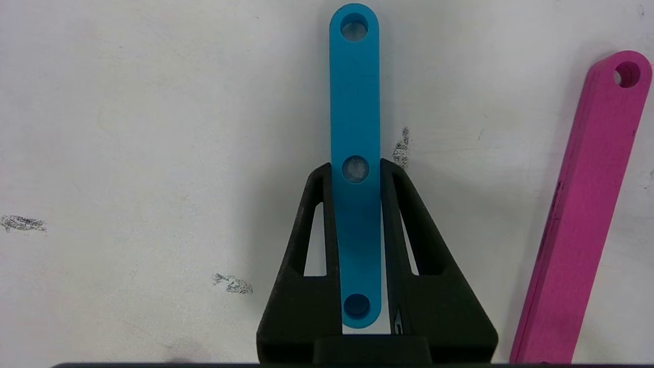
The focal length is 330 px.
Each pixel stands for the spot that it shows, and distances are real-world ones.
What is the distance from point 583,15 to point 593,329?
11.9 cm

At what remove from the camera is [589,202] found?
11.8 centimetres

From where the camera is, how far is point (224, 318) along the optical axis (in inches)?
5.15

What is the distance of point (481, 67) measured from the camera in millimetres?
124

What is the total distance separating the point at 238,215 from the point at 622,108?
0.14 m

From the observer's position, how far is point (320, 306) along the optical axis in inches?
3.07

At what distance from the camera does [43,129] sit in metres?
0.13

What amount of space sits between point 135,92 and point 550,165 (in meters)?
0.16

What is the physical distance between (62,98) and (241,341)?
0.385 ft

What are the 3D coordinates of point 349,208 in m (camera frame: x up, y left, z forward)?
(-0.007, -0.007, 0.119)

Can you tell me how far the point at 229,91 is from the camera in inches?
4.96

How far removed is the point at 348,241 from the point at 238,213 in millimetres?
44

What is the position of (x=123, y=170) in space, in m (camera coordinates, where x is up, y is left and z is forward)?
(0.007, 0.080, 0.129)

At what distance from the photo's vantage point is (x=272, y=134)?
0.415 ft

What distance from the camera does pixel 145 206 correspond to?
0.13 meters

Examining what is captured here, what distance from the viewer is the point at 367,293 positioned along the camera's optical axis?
12.1 cm

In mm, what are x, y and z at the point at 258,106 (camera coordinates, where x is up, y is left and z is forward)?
(31, 27, 126)

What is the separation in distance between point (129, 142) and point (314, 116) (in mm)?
72
